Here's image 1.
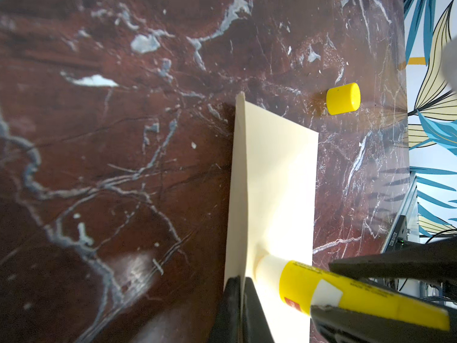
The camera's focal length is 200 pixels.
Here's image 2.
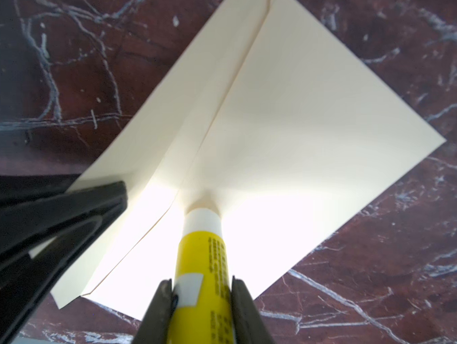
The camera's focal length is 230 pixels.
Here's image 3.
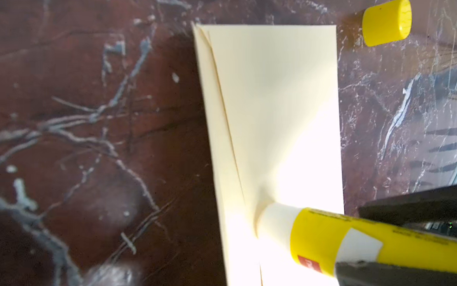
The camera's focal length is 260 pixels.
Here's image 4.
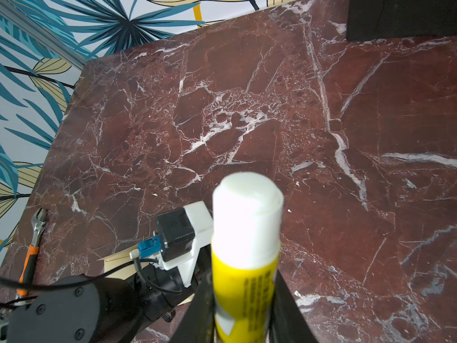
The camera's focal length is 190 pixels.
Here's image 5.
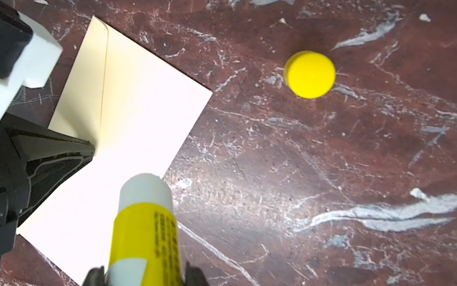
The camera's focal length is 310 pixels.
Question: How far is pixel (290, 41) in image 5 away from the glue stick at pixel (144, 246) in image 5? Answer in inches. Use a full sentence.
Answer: The segment joining pixel (290, 41) in image 5 and the glue stick at pixel (144, 246) in image 5 has a length of 6.3 in.

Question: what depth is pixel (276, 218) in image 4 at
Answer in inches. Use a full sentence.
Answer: From the lens, pixel (276, 218) in image 4 is about 2.3 in away.

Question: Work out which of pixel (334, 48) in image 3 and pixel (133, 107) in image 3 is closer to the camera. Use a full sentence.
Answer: Comparing how far pixel (334, 48) in image 3 and pixel (133, 107) in image 3 are from the camera, the nearer is pixel (133, 107) in image 3.

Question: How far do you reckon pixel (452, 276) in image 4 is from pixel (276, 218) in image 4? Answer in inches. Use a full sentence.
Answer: The real-world distance between pixel (452, 276) in image 4 and pixel (276, 218) in image 4 is approximately 11.1 in.

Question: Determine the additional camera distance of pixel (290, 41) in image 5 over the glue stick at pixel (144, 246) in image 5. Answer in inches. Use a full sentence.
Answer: From the viewpoint, pixel (290, 41) in image 5 is farther than the glue stick at pixel (144, 246) in image 5 by approximately 4.5 in.

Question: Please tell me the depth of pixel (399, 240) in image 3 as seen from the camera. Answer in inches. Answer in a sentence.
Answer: The distance from the camera to pixel (399, 240) in image 3 comes out to 3.5 in.

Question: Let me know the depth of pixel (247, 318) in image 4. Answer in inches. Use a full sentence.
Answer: Pixel (247, 318) in image 4 appears at a camera distance of 2.7 in.

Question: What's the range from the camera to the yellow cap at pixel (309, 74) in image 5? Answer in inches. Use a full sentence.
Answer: Looking through the camera, the yellow cap at pixel (309, 74) in image 5 is about 7.5 in away.

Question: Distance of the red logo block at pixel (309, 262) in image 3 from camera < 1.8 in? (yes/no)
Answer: No

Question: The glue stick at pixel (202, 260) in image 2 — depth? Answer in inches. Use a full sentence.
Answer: The estimated depth of the glue stick at pixel (202, 260) in image 2 from the camera is 3.8 in.

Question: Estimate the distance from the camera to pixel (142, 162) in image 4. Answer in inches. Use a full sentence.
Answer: The range from the camera to pixel (142, 162) in image 4 is 17.4 in.

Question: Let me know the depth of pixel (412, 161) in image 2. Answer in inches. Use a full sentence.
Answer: The estimated depth of pixel (412, 161) in image 2 from the camera is 5.1 in.

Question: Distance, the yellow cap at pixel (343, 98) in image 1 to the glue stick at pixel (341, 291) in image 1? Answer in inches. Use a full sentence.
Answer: In the real scene, the yellow cap at pixel (343, 98) in image 1 and the glue stick at pixel (341, 291) in image 1 are separated by 6.5 in, point to point.

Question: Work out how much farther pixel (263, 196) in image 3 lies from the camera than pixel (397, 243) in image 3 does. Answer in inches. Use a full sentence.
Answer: Relative to pixel (397, 243) in image 3, pixel (263, 196) in image 3 is further back by 1.7 in.

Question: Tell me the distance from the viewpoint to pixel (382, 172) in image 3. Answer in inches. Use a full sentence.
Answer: Along the camera's viewing axis, pixel (382, 172) in image 3 is 9.5 in out.

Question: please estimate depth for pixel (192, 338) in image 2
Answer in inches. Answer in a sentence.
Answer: The distance from the camera to pixel (192, 338) in image 2 comes out to 2.6 in.

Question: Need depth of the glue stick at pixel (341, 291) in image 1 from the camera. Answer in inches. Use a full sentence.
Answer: The glue stick at pixel (341, 291) in image 1 lies at roughly 3.8 in from the camera.

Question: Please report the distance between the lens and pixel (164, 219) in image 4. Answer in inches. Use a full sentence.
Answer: The image puts pixel (164, 219) in image 4 at a depth of 6.7 in.

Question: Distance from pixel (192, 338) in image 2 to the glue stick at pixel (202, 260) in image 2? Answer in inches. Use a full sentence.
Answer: The vector from the glue stick at pixel (202, 260) in image 2 to pixel (192, 338) in image 2 has a length of 1.3 in.

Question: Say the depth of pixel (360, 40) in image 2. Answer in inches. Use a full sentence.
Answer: Looking through the camera, pixel (360, 40) in image 2 is about 3.9 in away.

